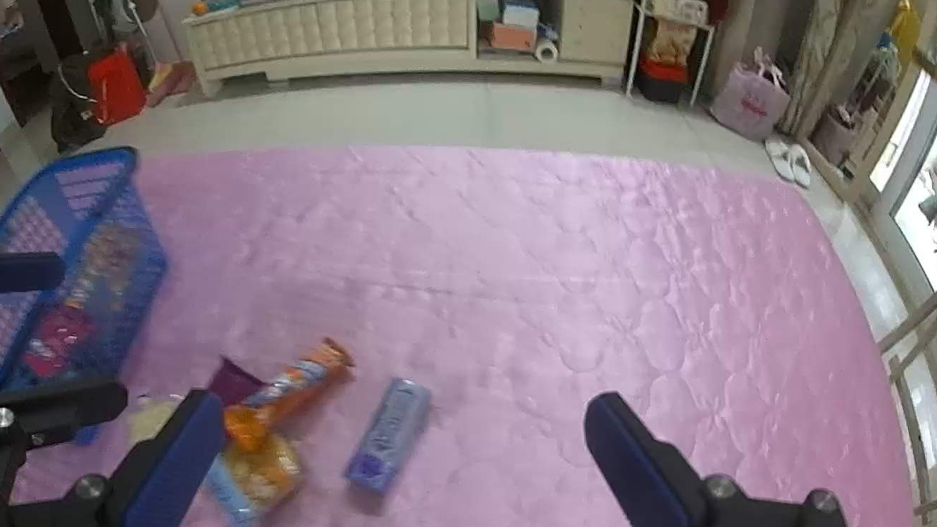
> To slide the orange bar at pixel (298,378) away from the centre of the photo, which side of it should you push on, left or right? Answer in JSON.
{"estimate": "right"}
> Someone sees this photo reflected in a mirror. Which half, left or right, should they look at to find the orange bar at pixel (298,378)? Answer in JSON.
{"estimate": "right"}
